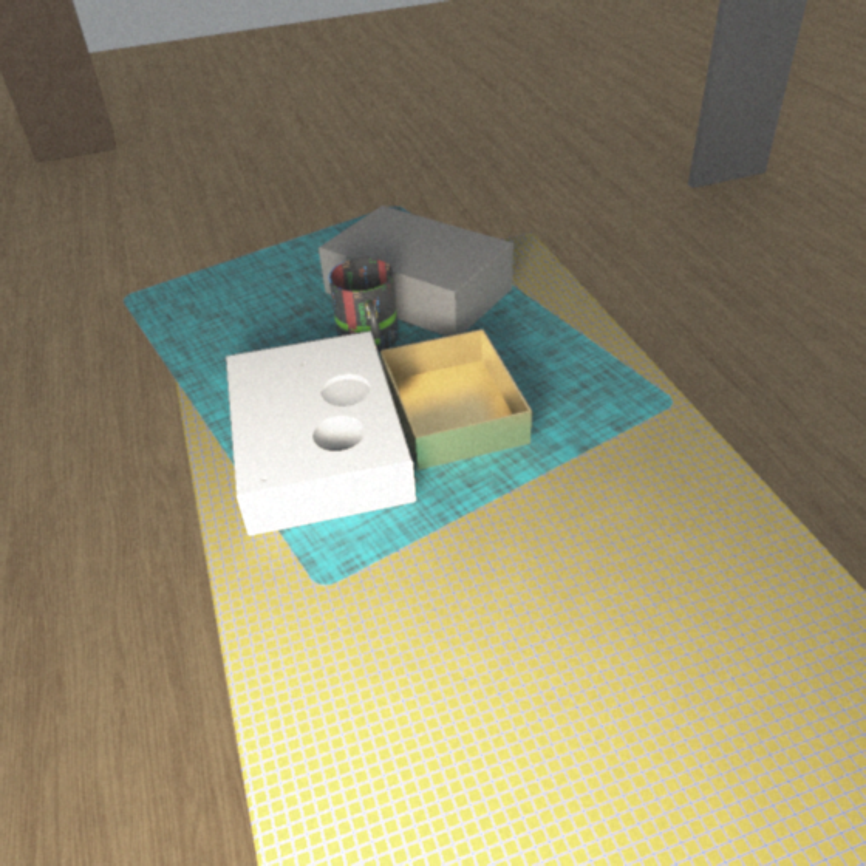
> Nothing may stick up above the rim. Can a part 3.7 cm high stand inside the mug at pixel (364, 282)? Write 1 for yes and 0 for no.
1
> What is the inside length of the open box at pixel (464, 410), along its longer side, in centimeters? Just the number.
14.4
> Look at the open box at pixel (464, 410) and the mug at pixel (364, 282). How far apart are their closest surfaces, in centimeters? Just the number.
2.6
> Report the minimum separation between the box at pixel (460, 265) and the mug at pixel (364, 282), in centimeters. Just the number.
1.2
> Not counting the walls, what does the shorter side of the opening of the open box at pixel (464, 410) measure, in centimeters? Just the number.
11.4
